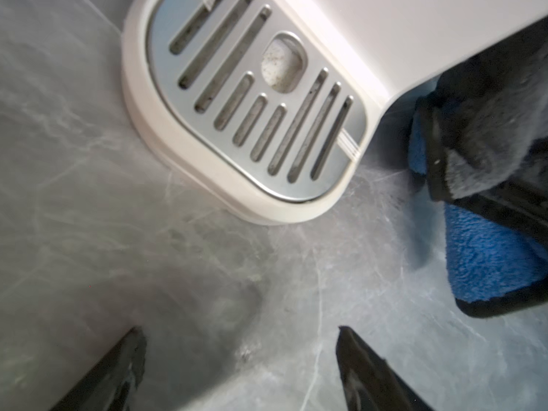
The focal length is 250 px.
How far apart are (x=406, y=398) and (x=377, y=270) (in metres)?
0.101

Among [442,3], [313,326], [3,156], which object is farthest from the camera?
[313,326]

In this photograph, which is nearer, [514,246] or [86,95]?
[86,95]

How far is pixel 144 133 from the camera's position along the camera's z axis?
0.092 metres

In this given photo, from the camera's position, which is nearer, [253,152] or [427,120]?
[253,152]

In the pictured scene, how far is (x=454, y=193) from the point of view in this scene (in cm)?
13.8

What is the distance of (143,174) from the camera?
97 mm

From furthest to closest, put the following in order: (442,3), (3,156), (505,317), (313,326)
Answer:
(505,317) → (313,326) → (442,3) → (3,156)

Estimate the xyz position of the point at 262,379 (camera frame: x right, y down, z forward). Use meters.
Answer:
(-0.007, 0.077, 0.119)

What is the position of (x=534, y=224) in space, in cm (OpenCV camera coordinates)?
(12.1, 0.8, 13.3)

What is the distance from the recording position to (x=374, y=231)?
0.165 metres

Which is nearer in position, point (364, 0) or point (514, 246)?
point (364, 0)

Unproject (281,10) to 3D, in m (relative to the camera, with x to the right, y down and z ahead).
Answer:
(0.003, -0.080, 0.108)

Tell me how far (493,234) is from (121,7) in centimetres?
20.7

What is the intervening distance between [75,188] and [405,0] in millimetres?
144

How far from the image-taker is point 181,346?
3.98 inches

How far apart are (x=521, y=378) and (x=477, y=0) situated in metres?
0.292

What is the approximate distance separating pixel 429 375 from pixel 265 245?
0.151m

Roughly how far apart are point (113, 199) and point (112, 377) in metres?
0.057

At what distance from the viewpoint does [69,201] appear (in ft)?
0.272

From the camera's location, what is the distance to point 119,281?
90 mm

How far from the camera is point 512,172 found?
5.05 inches

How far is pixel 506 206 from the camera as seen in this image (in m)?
0.136
